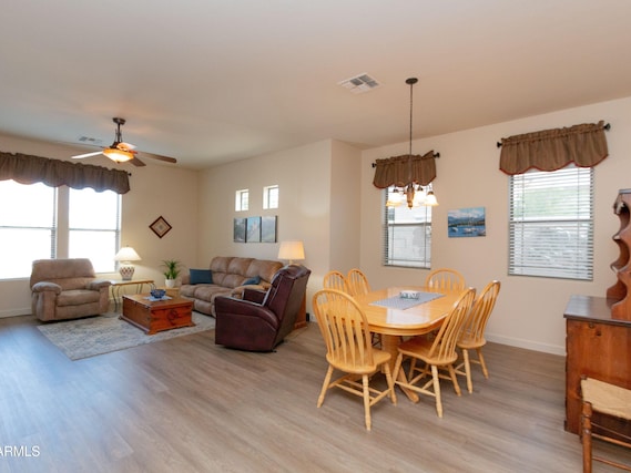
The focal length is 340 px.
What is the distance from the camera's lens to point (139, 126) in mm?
4857

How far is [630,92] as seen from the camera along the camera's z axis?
3546 millimetres

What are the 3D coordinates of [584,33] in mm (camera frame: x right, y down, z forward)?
(2060, -1553, 2570)

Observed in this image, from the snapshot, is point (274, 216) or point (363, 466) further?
point (274, 216)

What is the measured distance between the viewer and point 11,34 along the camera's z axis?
2649mm

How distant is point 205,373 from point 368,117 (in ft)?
11.7

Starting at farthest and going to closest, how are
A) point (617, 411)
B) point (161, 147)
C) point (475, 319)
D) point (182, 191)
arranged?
1. point (182, 191)
2. point (161, 147)
3. point (475, 319)
4. point (617, 411)

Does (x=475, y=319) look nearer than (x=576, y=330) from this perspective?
No

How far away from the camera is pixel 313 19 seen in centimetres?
243

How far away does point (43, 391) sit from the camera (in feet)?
9.56

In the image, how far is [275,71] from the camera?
3186mm

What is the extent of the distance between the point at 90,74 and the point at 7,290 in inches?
174

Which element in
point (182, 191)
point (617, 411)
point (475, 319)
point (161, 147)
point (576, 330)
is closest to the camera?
point (617, 411)

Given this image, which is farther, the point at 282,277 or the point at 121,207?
the point at 121,207

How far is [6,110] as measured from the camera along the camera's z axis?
426 centimetres

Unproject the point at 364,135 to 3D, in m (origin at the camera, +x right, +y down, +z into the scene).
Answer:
(0.74, -1.54, 5.12)

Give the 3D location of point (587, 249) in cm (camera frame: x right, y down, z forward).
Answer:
(315, 15, 390)

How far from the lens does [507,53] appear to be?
2.84 m

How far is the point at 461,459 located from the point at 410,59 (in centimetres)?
307

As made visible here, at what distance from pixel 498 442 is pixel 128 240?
698 centimetres

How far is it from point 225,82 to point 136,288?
5312 millimetres

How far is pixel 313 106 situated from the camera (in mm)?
4035

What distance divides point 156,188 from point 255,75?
5.02 metres
